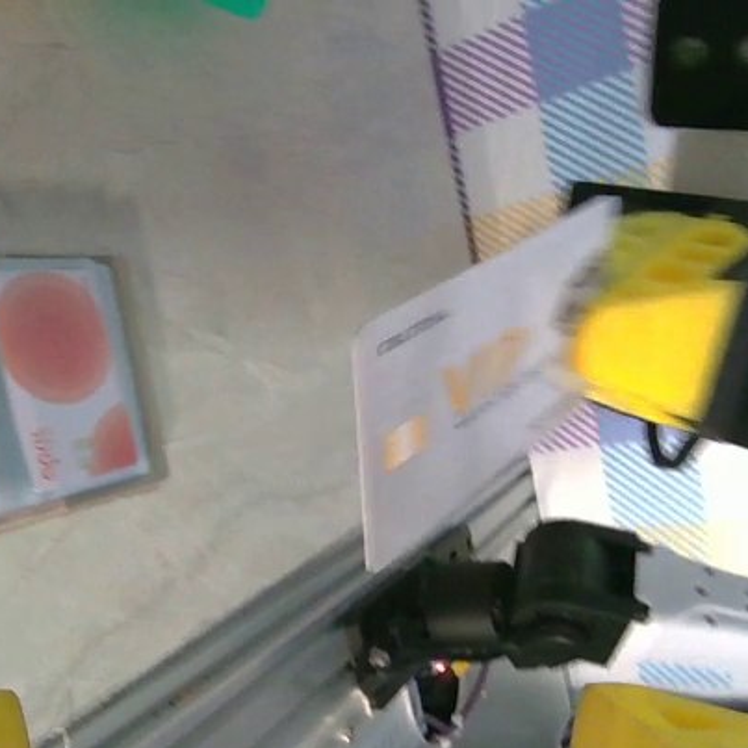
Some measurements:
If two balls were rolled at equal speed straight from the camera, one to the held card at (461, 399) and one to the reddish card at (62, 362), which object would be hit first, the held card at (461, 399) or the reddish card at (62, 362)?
The held card
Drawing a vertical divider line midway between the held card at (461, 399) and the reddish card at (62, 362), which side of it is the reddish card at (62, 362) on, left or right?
Left
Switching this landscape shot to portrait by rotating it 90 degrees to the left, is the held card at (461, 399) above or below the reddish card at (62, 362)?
Above
